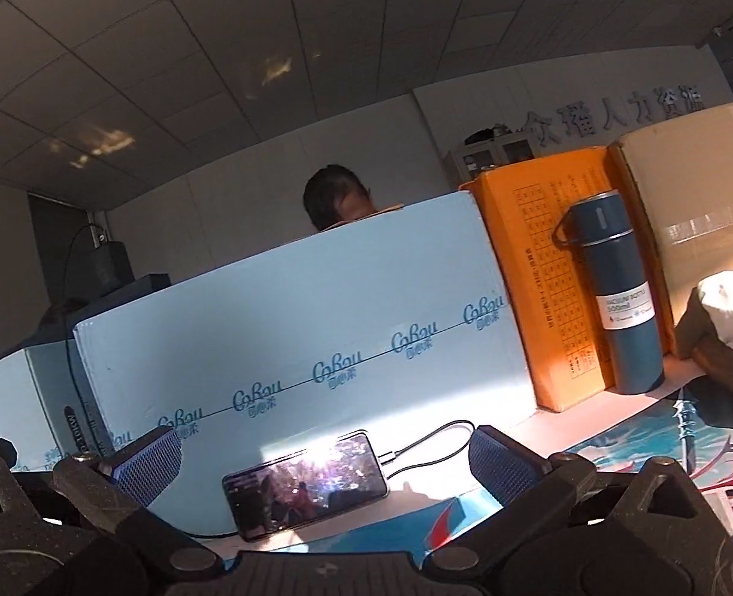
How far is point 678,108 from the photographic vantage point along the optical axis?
4.060m

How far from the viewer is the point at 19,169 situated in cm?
261.7

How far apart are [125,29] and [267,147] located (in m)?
2.303

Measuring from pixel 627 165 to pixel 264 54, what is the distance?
124.25 inches

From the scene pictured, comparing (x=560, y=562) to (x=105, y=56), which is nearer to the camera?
(x=560, y=562)

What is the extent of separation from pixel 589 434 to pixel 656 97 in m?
5.552

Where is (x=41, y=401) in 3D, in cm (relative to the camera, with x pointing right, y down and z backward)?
(-35.7, 11.1, -38.8)

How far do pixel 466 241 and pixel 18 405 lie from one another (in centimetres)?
53.4

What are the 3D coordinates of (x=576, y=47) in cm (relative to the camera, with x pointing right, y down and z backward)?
(239.1, -278.5, -400.2)

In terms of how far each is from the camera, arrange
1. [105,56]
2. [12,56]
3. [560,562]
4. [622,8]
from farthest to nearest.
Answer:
[622,8] > [105,56] > [12,56] > [560,562]

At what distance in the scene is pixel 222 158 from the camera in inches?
166.47

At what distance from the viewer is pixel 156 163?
12.809 feet

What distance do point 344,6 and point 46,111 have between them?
7.030ft

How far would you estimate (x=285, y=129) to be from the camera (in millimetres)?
4318

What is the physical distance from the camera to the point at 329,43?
310.8 cm

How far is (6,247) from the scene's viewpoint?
7.839 feet

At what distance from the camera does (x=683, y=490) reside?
6.7 centimetres

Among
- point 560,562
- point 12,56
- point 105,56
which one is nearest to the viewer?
point 560,562

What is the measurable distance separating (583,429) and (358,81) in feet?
13.956

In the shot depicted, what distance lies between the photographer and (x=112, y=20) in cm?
179.0

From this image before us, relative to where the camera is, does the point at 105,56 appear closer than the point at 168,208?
Yes

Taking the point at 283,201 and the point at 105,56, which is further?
the point at 283,201

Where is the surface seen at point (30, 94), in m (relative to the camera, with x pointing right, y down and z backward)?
(-1.991, -1.296, -1.943)
